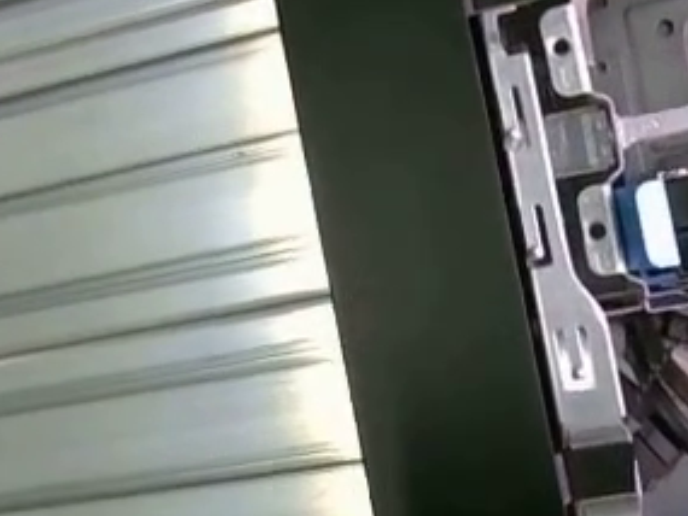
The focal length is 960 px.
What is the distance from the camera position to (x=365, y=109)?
17.5 centimetres

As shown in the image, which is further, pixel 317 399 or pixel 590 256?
pixel 317 399

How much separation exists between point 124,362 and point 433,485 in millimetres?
231

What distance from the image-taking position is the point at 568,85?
18.1 cm

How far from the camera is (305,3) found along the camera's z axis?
177 mm

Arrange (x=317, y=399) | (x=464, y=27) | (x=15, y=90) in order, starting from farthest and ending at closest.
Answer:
1. (x=15, y=90)
2. (x=317, y=399)
3. (x=464, y=27)

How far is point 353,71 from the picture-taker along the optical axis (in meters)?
0.17

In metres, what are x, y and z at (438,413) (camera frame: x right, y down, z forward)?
(0.017, 0.028, 0.174)

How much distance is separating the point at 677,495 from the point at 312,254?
0.508ft

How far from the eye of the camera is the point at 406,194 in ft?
0.57

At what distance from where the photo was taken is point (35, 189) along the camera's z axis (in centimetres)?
38.9

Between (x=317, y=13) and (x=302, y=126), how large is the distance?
0.02 metres

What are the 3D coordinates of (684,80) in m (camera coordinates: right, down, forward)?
(0.115, -0.060, 0.318)

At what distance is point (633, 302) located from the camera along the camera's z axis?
0.612ft

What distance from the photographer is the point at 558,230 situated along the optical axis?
0.17 m

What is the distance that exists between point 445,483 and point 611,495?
30 millimetres

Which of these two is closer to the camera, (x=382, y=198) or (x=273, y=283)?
(x=382, y=198)

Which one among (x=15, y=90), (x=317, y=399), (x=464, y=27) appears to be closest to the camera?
(x=464, y=27)

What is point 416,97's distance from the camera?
0.17 m

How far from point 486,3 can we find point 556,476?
8.6cm

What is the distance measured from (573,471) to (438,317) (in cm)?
3.8

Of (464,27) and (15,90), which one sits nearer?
(464,27)

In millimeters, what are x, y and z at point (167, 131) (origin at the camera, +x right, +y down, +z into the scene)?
(-68, -50, 374)
